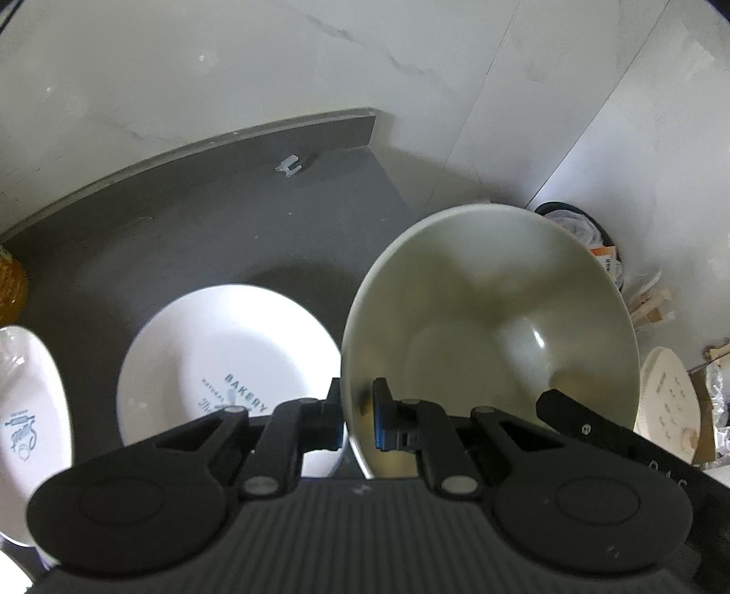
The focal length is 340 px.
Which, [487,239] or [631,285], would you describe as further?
[631,285]

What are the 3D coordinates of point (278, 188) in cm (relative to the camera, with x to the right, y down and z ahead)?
(-8.6, -12.5, 33.6)

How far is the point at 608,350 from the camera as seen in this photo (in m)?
0.146

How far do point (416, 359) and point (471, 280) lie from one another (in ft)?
0.168

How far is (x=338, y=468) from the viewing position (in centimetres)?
23.9

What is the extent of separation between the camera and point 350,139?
1.193 feet

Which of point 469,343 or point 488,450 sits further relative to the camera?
point 469,343

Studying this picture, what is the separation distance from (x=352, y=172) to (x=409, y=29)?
0.177 metres

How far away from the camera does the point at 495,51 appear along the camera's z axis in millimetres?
313

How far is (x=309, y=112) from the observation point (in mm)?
320

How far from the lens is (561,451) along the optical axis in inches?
2.51

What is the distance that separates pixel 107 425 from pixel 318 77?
1.236 ft

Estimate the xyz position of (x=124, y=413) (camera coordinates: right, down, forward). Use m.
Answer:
(-0.178, 0.080, 0.203)

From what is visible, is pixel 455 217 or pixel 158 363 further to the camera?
pixel 158 363

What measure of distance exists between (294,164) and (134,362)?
10.02 inches

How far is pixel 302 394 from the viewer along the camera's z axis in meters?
0.246

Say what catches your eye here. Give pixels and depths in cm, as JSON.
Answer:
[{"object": "cream bowl", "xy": [492, 329], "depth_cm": 19.3}, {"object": "dark table", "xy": [192, 228], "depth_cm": 30.2}]

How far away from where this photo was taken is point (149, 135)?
24.9cm
